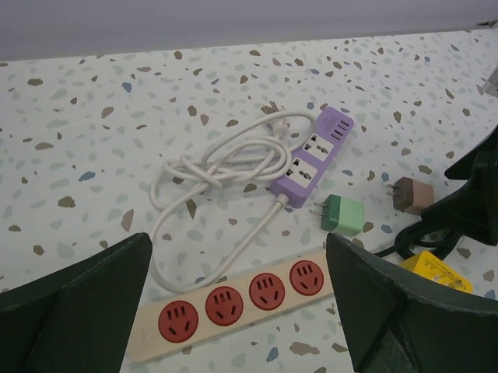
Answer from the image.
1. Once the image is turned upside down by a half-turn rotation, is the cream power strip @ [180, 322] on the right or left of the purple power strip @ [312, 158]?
Right
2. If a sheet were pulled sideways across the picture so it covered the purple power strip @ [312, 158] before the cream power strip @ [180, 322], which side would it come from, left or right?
Right
